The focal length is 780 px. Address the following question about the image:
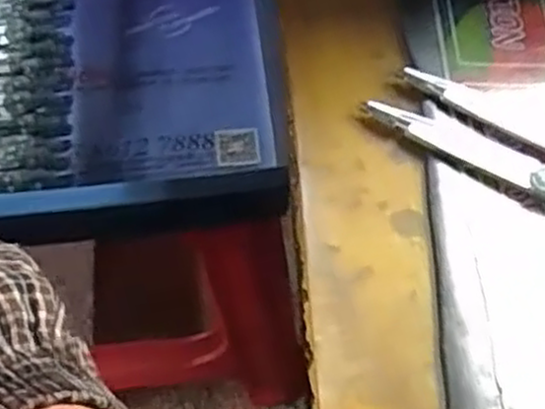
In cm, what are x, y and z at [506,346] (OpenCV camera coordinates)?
(8.7, 5.3, 29.0)

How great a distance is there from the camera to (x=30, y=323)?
24.7 centimetres

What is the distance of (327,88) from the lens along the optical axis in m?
0.356

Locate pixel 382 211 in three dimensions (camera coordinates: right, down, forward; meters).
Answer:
(0.046, 0.003, 0.324)

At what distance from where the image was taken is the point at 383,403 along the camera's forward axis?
0.282 metres

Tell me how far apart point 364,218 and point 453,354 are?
2.65 inches

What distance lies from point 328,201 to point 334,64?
0.076 metres

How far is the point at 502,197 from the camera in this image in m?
0.330

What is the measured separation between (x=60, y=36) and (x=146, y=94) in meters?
0.072

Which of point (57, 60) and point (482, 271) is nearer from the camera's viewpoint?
point (482, 271)

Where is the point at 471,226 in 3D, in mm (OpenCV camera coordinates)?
(82, 9, 321)

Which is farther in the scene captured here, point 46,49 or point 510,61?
point 46,49

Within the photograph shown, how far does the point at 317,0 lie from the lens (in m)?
0.397

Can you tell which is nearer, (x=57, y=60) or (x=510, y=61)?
(x=510, y=61)

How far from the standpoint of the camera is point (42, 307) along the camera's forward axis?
0.834 feet

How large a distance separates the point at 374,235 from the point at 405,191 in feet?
0.079

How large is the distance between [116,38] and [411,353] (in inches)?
15.05

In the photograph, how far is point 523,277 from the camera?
30.9cm

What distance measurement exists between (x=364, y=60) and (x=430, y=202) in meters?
0.083

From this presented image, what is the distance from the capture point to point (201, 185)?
0.439 metres

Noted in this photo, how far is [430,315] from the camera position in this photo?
0.298m

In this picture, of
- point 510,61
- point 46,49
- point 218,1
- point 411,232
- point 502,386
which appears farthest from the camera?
point 218,1

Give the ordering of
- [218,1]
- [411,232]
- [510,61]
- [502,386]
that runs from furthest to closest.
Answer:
[218,1]
[510,61]
[411,232]
[502,386]
